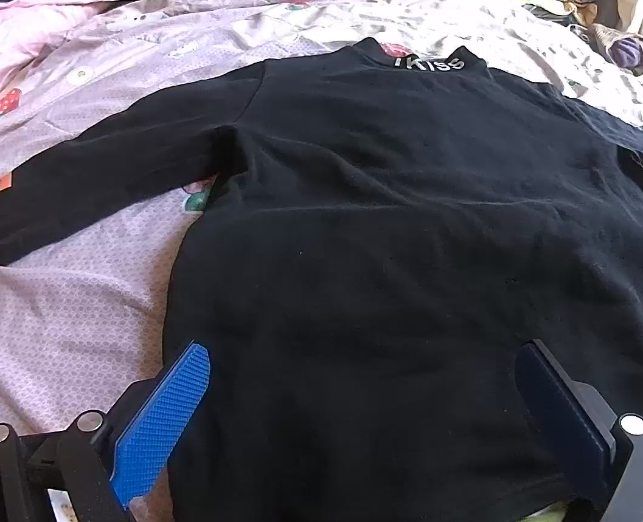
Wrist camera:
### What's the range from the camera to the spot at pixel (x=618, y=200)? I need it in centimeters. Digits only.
24.8

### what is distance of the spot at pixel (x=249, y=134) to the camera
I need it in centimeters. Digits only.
26.3

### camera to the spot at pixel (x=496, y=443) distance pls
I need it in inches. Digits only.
6.2

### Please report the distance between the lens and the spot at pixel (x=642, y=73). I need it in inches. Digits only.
39.1

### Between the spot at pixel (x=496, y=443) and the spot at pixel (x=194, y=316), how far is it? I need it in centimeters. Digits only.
16.4

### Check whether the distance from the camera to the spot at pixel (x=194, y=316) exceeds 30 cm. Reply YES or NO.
NO.

